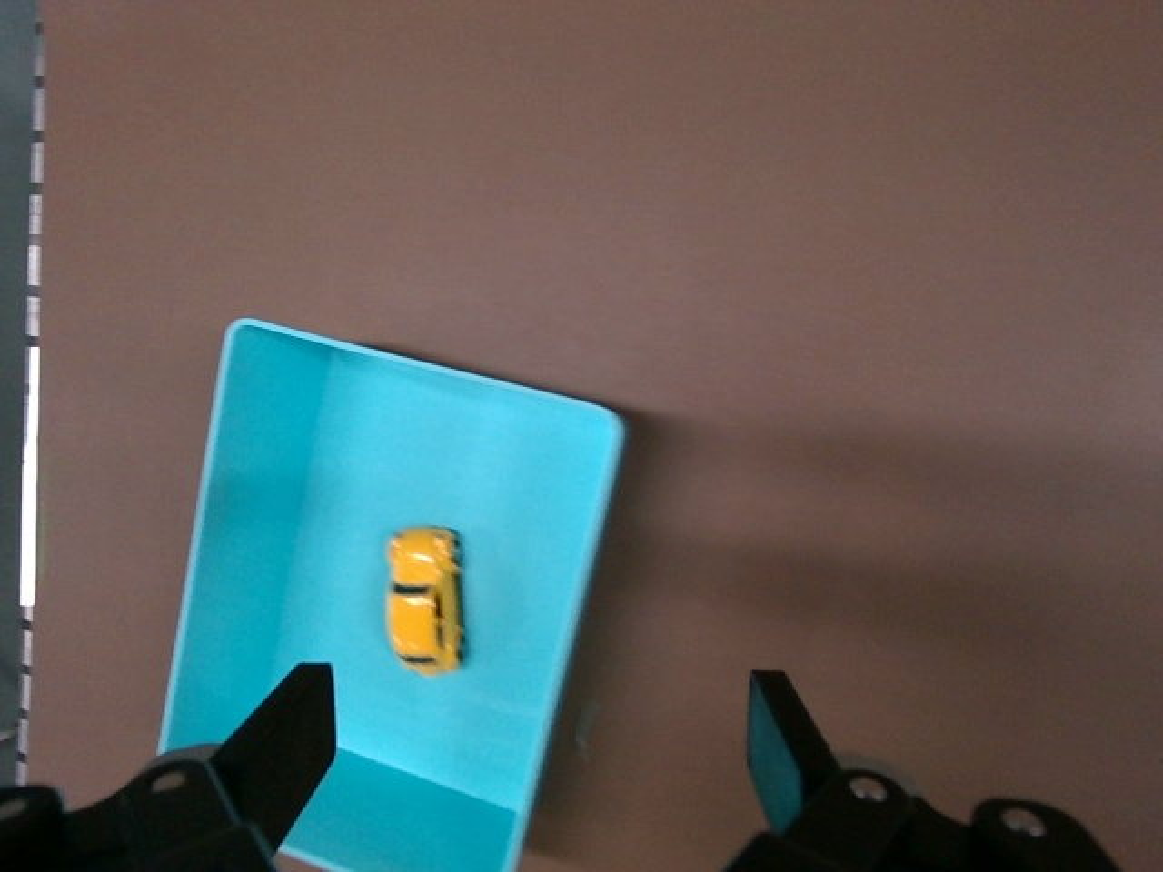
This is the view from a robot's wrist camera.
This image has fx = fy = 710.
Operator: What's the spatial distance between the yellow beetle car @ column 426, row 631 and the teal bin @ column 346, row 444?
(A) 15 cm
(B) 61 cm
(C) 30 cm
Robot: (A)
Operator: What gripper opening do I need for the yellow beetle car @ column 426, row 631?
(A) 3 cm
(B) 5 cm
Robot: (B)
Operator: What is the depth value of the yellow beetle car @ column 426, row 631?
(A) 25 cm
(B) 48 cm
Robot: (B)
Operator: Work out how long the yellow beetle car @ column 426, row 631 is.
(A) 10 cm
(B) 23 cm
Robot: (A)
